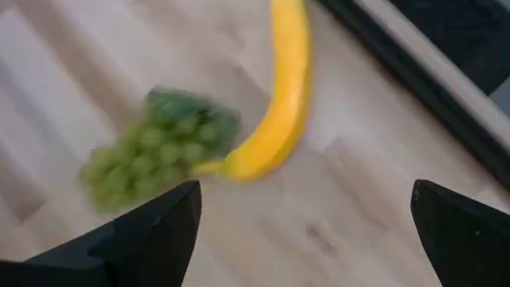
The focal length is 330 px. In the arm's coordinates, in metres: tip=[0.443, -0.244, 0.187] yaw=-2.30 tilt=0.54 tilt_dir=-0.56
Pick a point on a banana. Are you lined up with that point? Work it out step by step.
Banana: at (273, 106)
Where the gripper would land: (308, 196)
Error right in the image ~ -0.028 m
Error up in the image ~ 0.073 m
Image right, in the arm's axes = (cos(yaw), sin(yaw)) = (cos(-2.30), sin(-2.30)) = (-0.666, -0.746)
Image up, in the arm's axes = (-sin(yaw), cos(yaw)) = (0.746, -0.666)
Move = error right * image right + error up * image up = -0.028 * (-0.666, -0.746) + 0.073 * (0.746, -0.666) = (0.073, -0.028) m
Target = tip + move = (0.443, -0.244) + (0.073, -0.028) = (0.516, -0.272) m
Length of the move = sqrt(0.073**2 + (-0.028)**2) = 0.078 m
Lined up (within 0.02 m)? 0.078 >= 0.02, so no
